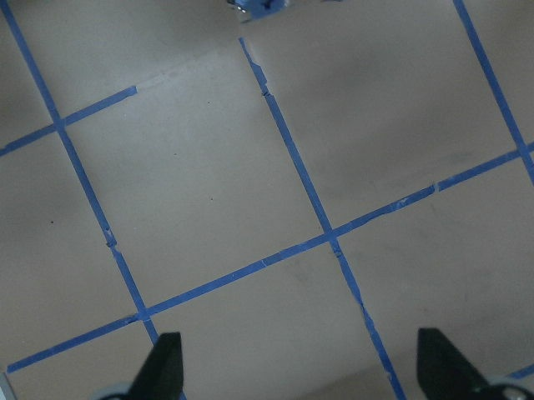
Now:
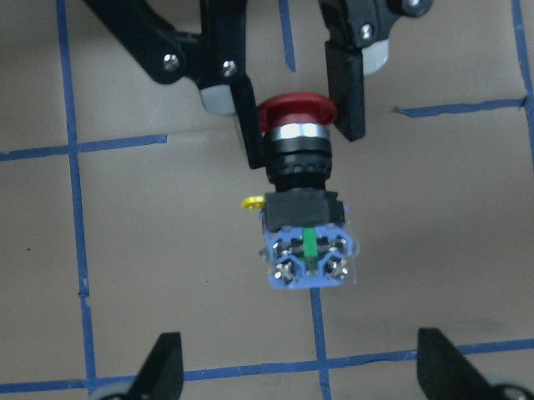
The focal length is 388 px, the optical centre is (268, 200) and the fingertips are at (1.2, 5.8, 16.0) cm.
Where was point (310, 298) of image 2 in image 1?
[303, 184]
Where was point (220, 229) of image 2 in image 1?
[208, 152]
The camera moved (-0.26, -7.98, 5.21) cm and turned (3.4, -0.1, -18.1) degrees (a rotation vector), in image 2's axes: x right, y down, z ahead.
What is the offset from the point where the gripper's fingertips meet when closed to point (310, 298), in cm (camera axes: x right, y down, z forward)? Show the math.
Same point in image 1: (303, 184)
Lens distortion: small
Without the rotation = (303, 184) rotated by (-3.4, 0.1, 18.1) degrees = (303, 218)
Parallax in y = 218 - 298 = -80 px
Pixels from centre = 218 - 200 = 18 px
Depth = (focal length × move down - pixels from centre × move ahead) / parallax = (388 × (-7.98) - 18 × 5.21) / (-80) = (-3096.24 - 93.78) / (-80) = -3190.02 / (-80) = 39.9 cm
Right of the camera = (x - centre x) × depth / focal length = (310 - 268) × 39.9 / 388 = 4.3 cm
Down from the camera = (y - centre y) × depth / focal length = (298 - 200) × 39.9 / 388 = 10.1 cm
From the fingertips = (right, down, depth) - fingertips = (4.3, 10.1, 39.9) - (1.2, 5.8, 16.0) = (3.1, 4.3, 23.9) cm
Between the fingers? no
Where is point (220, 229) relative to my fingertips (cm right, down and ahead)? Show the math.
Same point in image 1: (208, 152)
Lens distortion: small
Without the rotation = (208, 152) rotated by (-3.4, 0.1, 18.1) degrees = (223, 159)
Parallax in y = 159 - 229 = -70 px
Pixels from centre = 159 - 200 = -41 px
Depth = (focal length × move down - pixels from centre × move ahead) / parallax = (388 × (-7.98) - (-41) × 5.21) / (-70) = (-3096.24 - (-213.61)) / (-70) = -2882.63 / (-70) = 41.2 cm
Right of the camera = (x - centre x) × depth / focal length = (220 - 268) × 41.2 / 388 = -5.1 cm
Down from the camera = (y - centre y) × depth / focal length = (229 - 200) × 41.2 / 388 = 3.1 cm
From the fingertips = (right, down, depth) - fingertips = (-5.1, 3.1, 41.2) - (1.2, 5.8, 16.0) = (-6.3, -2.7, 25.2) cm
Between the fingers? no
